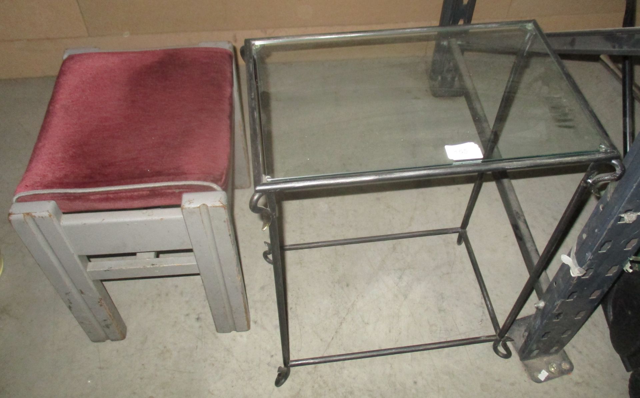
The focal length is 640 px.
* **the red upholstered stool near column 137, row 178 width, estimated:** 30.3cm
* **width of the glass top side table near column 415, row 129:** 49.1cm
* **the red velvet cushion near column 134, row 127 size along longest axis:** 36.2cm
